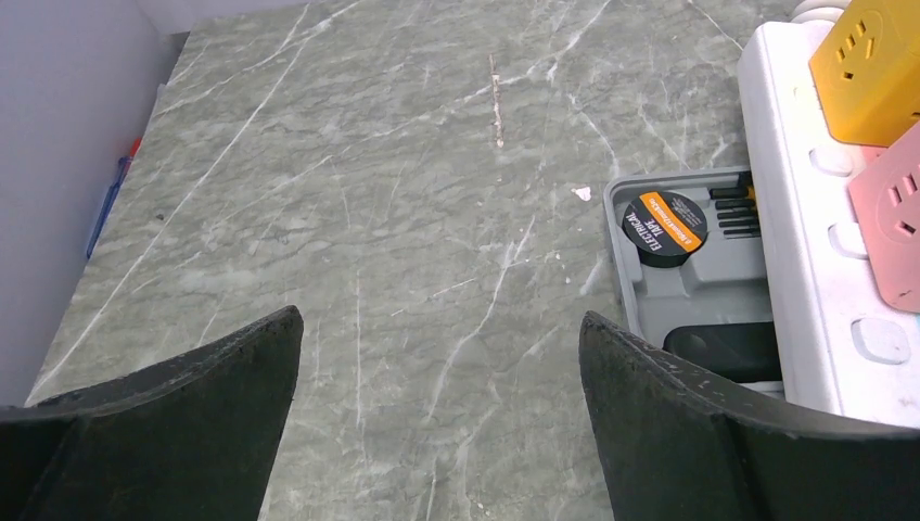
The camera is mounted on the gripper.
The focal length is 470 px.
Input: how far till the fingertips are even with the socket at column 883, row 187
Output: around 0.051m
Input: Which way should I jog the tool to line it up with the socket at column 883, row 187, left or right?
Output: right
